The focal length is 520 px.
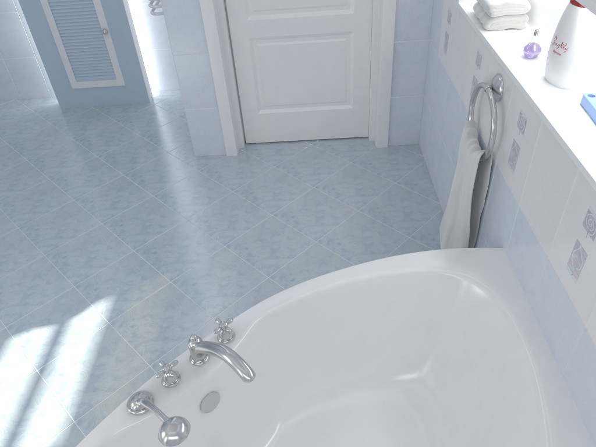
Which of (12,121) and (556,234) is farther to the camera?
(12,121)

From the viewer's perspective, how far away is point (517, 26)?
6.48 ft

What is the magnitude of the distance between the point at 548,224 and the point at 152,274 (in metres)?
1.78

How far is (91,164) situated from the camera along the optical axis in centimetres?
333

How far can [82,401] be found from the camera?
201 centimetres

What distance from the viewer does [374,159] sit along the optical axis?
317cm

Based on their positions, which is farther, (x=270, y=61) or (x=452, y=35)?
(x=270, y=61)

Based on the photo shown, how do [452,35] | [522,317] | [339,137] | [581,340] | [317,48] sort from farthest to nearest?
[339,137], [317,48], [452,35], [522,317], [581,340]

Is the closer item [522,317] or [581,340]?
[581,340]

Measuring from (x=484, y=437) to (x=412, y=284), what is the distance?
1.75 ft

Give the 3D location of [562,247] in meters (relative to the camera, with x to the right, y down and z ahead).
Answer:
(0.73, 0.07, 1.43)

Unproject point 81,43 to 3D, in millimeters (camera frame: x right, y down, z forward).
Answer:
(-1531, -1271, 3653)

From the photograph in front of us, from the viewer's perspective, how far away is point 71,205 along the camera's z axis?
118 inches

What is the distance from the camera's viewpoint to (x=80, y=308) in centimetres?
238

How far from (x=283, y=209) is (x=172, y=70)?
1.83m

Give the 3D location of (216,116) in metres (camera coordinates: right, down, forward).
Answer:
(-0.49, -0.65, 3.14)

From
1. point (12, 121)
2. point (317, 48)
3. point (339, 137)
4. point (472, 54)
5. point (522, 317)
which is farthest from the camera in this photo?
point (12, 121)

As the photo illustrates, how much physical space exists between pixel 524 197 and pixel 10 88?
3.98m

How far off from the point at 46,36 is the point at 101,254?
1.92 meters

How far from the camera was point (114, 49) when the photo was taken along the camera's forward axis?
3687 mm

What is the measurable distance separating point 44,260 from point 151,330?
82cm

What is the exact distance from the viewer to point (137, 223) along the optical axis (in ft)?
9.31

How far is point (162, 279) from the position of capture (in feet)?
8.17
